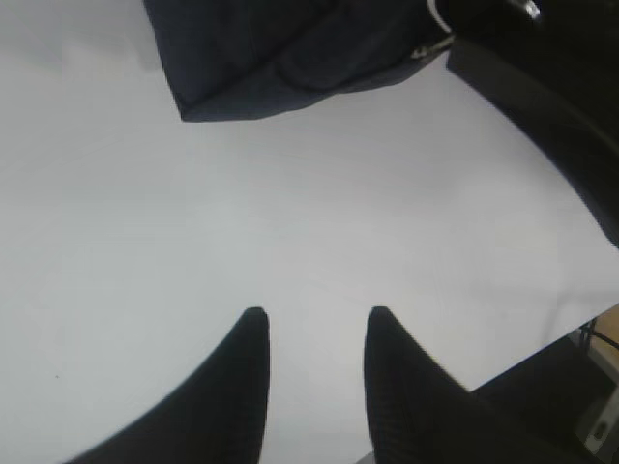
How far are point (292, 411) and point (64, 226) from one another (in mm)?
165

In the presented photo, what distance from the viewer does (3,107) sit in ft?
0.71

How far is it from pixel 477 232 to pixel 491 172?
3.8 cm

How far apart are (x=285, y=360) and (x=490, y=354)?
0.14 m

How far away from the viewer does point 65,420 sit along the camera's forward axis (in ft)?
0.82

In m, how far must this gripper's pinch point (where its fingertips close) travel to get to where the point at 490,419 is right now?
0.05

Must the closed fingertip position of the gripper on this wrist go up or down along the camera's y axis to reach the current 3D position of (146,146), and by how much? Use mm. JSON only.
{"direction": "up", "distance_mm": 70}

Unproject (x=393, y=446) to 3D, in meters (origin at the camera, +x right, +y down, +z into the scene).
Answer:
(0.015, 0.043, 0.089)

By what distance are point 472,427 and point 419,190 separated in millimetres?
220

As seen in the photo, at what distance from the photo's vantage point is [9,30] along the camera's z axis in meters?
0.21

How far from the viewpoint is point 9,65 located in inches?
8.49

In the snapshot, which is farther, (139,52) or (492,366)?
(492,366)

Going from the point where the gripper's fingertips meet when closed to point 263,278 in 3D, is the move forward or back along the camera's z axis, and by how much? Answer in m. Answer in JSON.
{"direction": "forward", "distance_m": 0.145}

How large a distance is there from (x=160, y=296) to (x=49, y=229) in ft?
0.20

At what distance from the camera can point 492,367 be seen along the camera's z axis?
0.32 metres

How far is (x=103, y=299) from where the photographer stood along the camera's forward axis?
9.61 inches

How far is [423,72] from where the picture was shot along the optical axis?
0.27 metres

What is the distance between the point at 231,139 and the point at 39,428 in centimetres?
17.9

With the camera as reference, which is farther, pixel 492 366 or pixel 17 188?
pixel 492 366

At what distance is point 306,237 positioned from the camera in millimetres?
268

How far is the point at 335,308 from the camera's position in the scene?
281 millimetres

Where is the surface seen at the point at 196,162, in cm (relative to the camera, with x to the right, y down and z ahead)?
(-5.8, -2.8, 24.5)

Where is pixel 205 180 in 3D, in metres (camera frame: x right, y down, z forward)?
(-0.054, -0.019, 0.247)

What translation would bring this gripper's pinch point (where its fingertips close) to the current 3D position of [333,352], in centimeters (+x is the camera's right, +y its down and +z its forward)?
(1.1, 4.6, 16.6)
